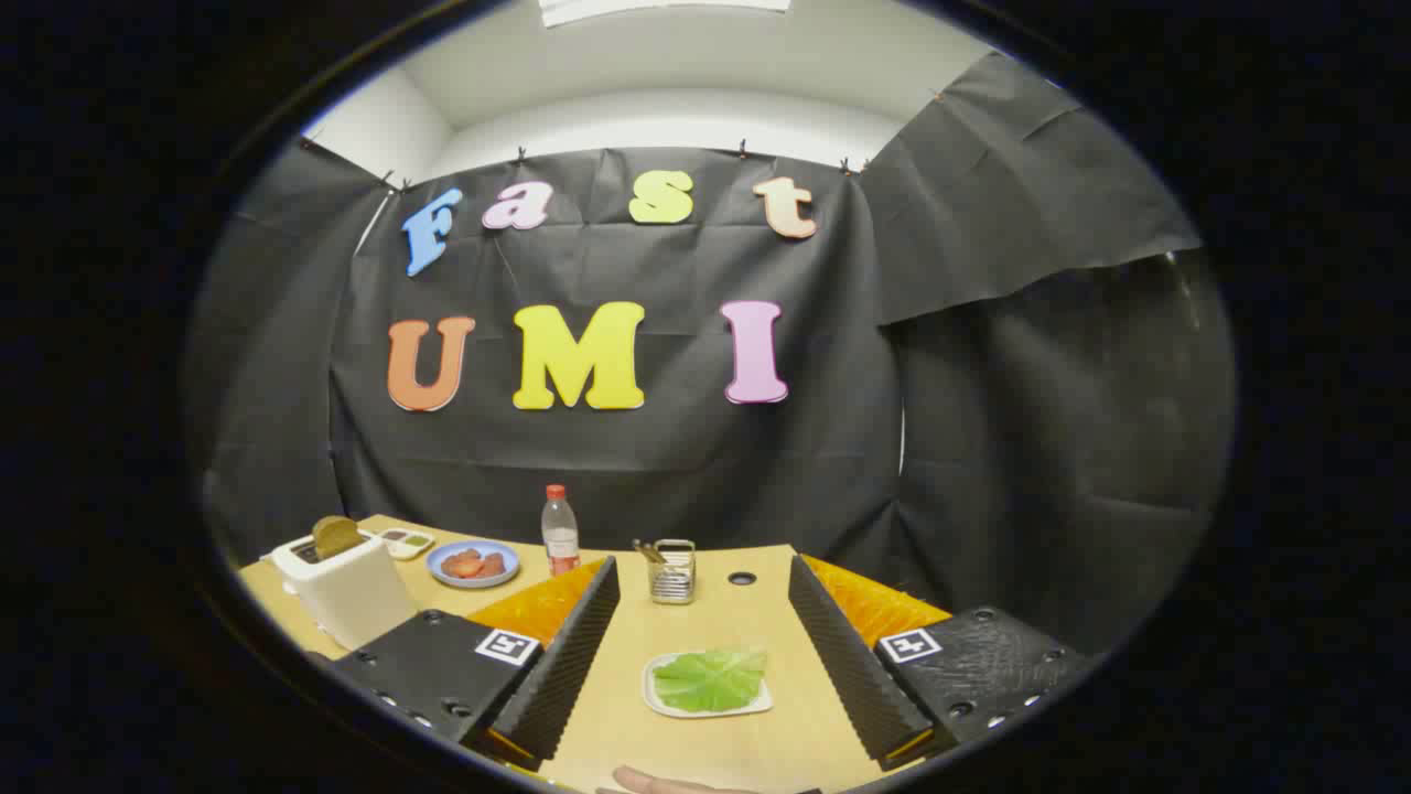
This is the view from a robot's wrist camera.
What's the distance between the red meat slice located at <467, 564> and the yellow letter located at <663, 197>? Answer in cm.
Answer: around 120.2 cm
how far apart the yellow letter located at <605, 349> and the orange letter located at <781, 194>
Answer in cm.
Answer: around 79.1 cm
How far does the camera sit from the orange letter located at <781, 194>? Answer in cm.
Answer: around 94.4 cm
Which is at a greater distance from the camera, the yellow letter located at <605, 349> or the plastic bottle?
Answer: the yellow letter
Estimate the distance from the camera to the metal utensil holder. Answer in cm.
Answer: around 52.3 cm
